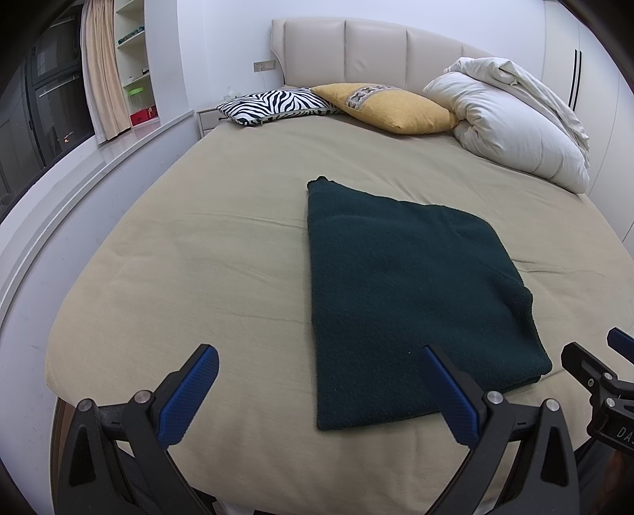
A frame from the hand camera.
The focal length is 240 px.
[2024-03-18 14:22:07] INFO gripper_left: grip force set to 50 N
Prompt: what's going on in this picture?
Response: a robot's grippers are in front of a bed with a folded dark cloth on it, with pillows and a bundled white comforter up near the headboard.

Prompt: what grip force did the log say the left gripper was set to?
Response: 50 N

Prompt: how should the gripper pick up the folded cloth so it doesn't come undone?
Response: pinch all the layers together along a folded edge and lift slowly so it stays folded.

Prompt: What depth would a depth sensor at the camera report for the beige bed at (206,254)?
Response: About 0.286 m

